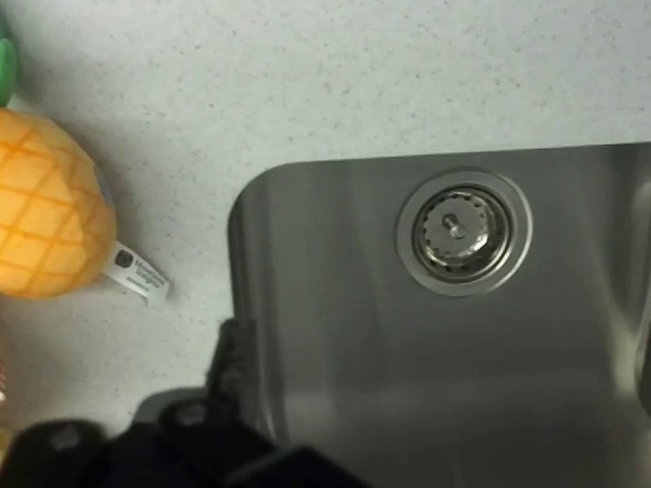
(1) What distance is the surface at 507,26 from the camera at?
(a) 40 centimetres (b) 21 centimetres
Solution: (a) 40 centimetres
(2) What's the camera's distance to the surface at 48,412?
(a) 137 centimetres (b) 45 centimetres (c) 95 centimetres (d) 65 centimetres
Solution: (b) 45 centimetres
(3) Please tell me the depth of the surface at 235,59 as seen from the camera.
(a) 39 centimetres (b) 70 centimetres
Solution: (a) 39 centimetres
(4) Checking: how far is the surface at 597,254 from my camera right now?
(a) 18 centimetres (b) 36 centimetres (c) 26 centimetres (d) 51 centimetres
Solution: (d) 51 centimetres
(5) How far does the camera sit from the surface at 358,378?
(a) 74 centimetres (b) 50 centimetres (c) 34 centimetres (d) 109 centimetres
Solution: (b) 50 centimetres
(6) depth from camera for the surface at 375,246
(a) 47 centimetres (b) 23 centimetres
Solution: (a) 47 centimetres
